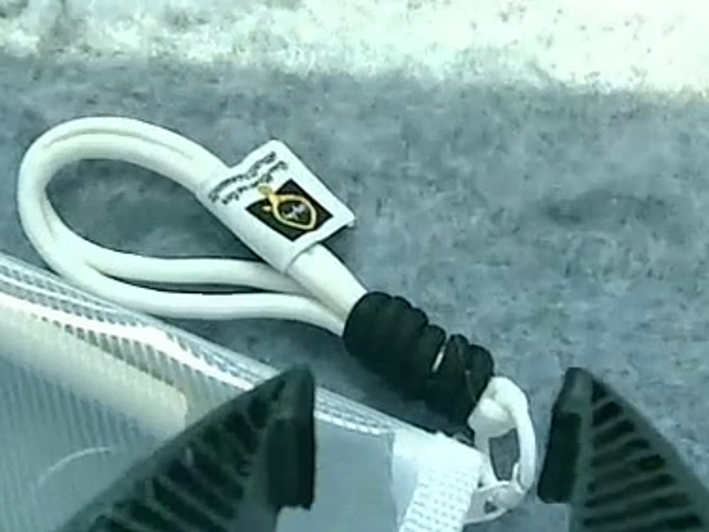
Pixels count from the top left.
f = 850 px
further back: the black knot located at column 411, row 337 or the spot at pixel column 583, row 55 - the spot at pixel column 583, row 55
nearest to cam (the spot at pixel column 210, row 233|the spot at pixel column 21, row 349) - the spot at pixel column 21, row 349
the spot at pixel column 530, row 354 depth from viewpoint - 19.3 cm
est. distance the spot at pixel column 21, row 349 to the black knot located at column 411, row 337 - 8.0 cm
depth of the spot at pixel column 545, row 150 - 21.2 cm
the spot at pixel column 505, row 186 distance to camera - 20.9 cm
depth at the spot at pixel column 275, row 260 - 19.8 cm
